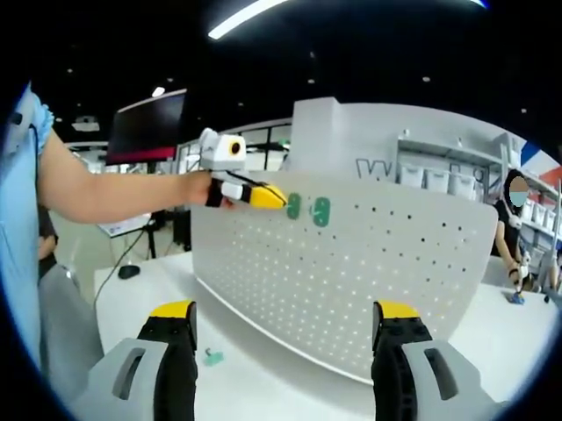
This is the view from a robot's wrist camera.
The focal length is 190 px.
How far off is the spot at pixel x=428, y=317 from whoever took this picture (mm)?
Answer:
I'd say 181 mm.
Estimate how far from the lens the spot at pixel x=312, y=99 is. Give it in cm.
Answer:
256.2 cm from the camera.
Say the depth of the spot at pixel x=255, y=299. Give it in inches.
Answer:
Depth: 15.6 in.
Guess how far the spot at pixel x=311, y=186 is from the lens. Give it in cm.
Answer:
It's 28.6 cm away.
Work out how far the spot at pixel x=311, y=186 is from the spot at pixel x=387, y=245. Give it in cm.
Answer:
Roughly 14.5 cm.
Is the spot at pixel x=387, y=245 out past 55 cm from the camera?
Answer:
nope
